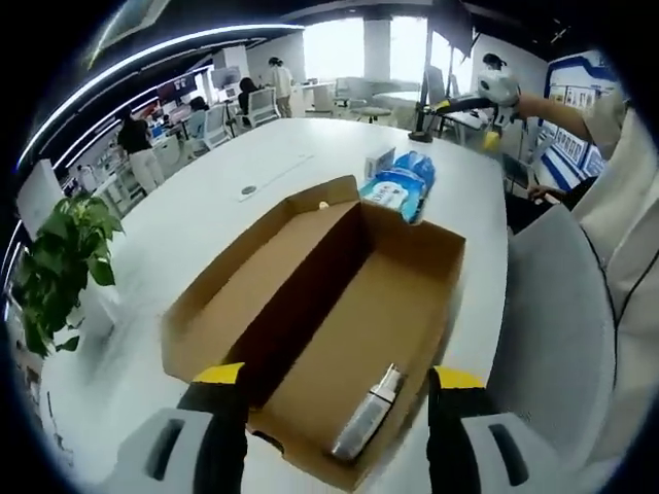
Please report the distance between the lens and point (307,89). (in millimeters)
Around 3282mm.

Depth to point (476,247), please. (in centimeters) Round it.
Close to 35cm.

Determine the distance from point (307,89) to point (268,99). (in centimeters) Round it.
177cm or so.

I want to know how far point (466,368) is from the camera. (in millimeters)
Somewhere near 222mm.

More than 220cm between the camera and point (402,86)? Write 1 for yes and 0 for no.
1

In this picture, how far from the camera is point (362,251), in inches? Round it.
13in.

